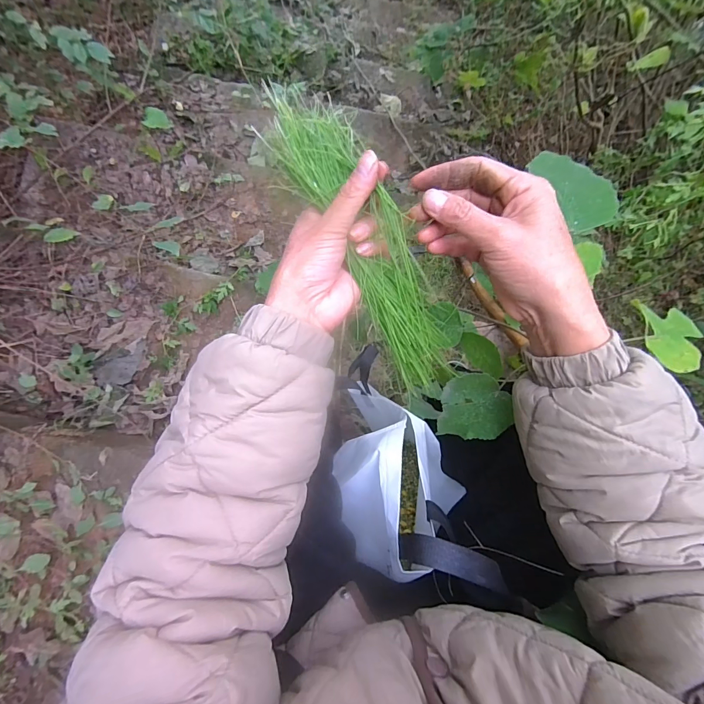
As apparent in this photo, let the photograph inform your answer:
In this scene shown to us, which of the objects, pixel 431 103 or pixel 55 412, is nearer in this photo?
pixel 55 412

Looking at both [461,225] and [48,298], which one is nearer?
[461,225]

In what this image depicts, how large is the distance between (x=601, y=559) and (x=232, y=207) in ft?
3.462

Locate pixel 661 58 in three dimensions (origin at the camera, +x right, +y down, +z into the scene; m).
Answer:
(0.542, -0.513, 0.656)

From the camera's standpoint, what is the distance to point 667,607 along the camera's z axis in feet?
0.729

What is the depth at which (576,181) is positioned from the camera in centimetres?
28.5

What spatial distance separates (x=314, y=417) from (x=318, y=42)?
1.672 m

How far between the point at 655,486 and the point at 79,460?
2.351 ft

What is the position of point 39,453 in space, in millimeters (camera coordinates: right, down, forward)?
(-490, 159, 588)

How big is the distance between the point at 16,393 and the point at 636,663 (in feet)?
3.291

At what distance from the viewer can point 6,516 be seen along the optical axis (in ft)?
1.830

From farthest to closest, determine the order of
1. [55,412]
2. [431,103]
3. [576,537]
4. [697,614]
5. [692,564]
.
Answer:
[431,103], [55,412], [576,537], [692,564], [697,614]

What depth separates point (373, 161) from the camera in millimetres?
238

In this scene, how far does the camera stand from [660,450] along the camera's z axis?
0.750 ft

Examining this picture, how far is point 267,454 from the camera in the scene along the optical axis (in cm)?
23.2

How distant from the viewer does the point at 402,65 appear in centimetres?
172.5

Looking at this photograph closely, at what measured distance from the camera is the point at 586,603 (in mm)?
274

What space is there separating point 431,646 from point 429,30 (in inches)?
57.46

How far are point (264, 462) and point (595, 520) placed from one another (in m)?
0.232

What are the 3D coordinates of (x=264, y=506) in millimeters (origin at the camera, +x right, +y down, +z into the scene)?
(-57, 100, 243)

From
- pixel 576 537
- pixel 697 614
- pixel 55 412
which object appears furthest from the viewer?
pixel 55 412

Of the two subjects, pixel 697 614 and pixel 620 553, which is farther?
pixel 620 553

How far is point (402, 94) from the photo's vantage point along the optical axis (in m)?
1.493
